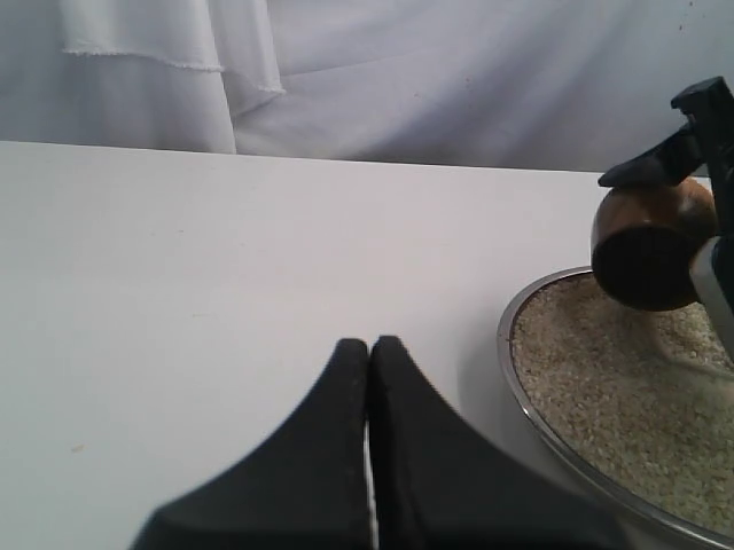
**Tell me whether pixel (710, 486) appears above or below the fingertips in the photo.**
In the photo, pixel (710, 486) is below the fingertips.

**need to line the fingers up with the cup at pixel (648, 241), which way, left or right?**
For the cup at pixel (648, 241), it's right.

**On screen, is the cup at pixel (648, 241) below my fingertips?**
No.

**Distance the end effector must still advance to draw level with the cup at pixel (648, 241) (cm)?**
21.5 centimeters ahead.

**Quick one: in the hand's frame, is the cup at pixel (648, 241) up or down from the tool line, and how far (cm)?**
It's 4.1 centimeters down.

